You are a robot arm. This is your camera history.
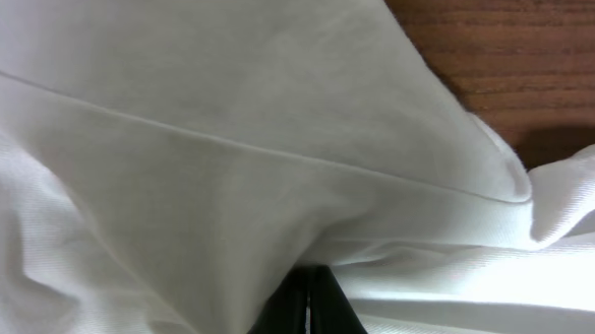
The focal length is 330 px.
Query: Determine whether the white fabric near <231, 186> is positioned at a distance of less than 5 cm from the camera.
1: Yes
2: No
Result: 2
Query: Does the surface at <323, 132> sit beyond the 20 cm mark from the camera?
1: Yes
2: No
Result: 2
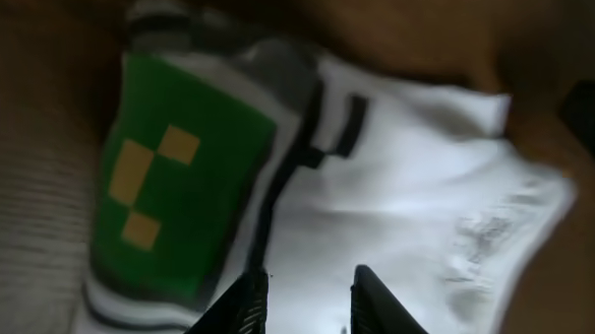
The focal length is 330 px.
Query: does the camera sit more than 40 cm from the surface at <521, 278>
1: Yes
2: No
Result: 2
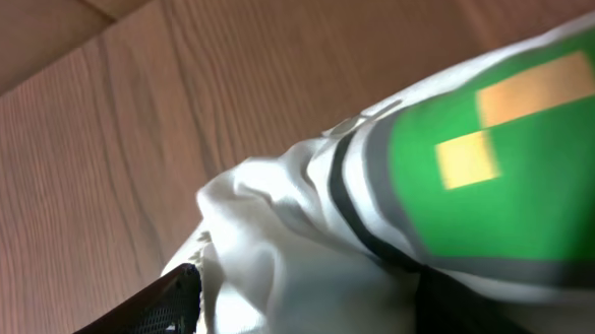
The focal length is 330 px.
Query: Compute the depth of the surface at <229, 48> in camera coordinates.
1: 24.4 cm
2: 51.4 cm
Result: 1
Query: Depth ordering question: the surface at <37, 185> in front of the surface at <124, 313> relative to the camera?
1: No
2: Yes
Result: 1
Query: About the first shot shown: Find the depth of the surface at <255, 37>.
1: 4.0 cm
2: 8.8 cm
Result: 2
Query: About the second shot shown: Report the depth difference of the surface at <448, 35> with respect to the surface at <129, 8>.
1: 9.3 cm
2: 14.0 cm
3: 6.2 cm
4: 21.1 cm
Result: 3
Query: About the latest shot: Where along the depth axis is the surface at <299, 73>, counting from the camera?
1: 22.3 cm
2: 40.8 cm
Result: 1
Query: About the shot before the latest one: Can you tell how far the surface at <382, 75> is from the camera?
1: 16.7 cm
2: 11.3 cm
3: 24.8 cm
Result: 1
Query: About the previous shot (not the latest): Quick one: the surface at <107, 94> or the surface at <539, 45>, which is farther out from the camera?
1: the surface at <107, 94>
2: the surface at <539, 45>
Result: 2
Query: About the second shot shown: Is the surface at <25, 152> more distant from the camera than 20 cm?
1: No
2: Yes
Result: 1
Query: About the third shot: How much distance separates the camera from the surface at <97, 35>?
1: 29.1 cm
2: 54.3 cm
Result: 1
